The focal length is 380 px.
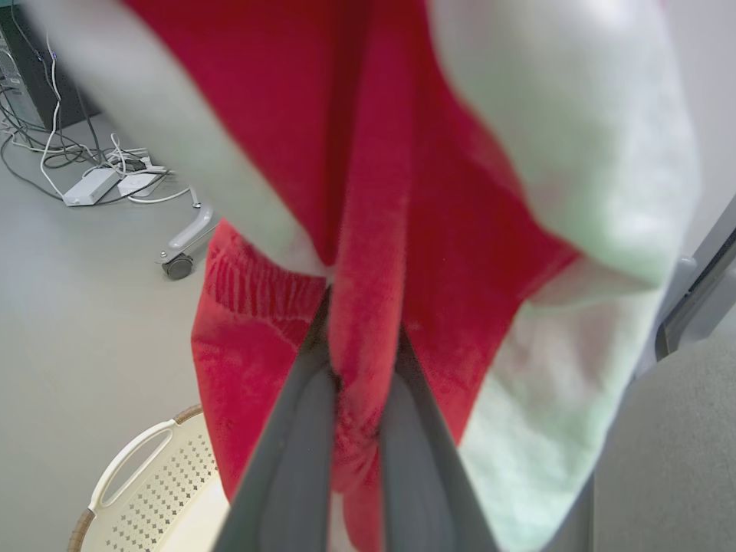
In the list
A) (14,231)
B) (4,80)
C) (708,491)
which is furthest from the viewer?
(4,80)

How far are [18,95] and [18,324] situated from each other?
46.63 inches

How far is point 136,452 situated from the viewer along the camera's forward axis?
41.8cm

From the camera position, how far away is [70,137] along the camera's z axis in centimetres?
143.3

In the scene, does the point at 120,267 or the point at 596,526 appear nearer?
the point at 596,526

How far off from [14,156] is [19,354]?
107.7 cm

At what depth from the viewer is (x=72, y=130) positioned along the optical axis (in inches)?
58.98

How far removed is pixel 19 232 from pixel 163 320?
0.614 m

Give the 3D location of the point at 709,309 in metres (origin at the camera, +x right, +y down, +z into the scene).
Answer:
(0.574, 0.056, 0.620)

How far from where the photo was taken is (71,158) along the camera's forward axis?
4.272 feet

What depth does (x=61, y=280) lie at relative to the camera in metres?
0.844

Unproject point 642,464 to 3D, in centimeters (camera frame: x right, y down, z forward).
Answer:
(26.8, 18.4, 36.0)

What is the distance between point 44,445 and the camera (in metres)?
0.568

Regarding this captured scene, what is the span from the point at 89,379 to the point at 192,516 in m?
0.342

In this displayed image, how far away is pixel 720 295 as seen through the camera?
60.1cm

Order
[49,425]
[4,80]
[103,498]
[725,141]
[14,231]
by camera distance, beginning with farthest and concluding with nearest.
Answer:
[4,80] > [14,231] > [49,425] > [725,141] > [103,498]

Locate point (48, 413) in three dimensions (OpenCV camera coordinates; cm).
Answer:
(-54.4, 23.5, 60.7)

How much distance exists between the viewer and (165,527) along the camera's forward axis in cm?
47.3

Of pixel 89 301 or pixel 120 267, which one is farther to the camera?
pixel 120 267

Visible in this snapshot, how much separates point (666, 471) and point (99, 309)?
38.00 inches

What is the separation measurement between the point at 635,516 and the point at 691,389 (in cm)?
12.9

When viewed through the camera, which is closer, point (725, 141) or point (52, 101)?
point (725, 141)

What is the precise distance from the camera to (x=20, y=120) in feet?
4.725
